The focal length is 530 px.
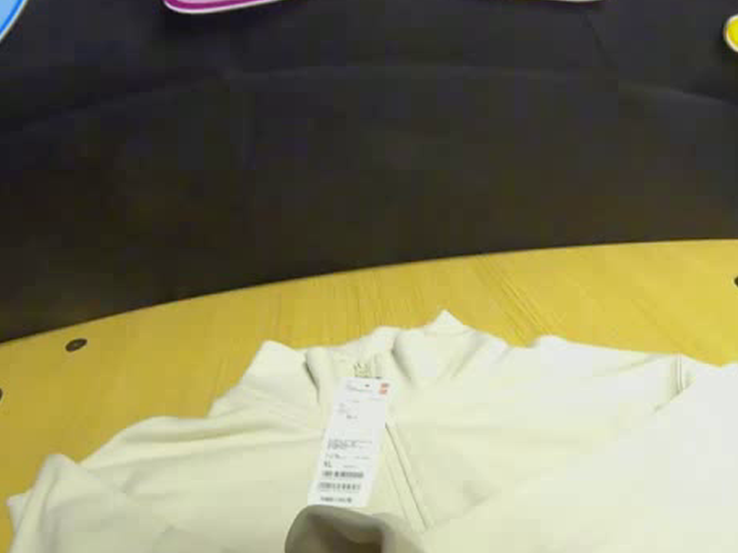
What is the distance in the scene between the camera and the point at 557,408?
11.56 inches

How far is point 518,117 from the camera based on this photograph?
1.476ft

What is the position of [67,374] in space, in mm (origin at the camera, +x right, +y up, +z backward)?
(-304, -87, -448)

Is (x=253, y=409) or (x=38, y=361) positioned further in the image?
(x=38, y=361)

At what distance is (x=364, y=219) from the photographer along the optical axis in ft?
1.68

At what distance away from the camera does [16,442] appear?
35.6 cm

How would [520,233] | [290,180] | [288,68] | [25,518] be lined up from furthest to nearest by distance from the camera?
[520,233] → [290,180] → [288,68] → [25,518]

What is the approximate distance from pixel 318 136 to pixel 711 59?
40.1 centimetres

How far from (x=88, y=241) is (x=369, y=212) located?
0.933 ft

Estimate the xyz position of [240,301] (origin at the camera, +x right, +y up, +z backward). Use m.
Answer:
(-0.133, -0.025, -0.528)

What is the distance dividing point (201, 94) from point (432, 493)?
0.39 meters

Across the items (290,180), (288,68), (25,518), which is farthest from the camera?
(290,180)

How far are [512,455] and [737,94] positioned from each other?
506mm

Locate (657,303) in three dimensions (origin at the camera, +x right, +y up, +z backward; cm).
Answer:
(26.2, -1.7, -42.4)

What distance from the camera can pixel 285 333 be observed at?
1.482 ft

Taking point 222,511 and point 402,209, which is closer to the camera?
point 222,511

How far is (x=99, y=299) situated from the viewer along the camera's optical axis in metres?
0.53

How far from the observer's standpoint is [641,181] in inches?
19.83

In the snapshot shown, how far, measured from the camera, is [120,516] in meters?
0.24

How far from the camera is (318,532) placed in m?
0.14

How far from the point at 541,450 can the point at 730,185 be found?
1.589ft

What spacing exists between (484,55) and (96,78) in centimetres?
32.3

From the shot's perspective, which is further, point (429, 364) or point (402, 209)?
point (402, 209)
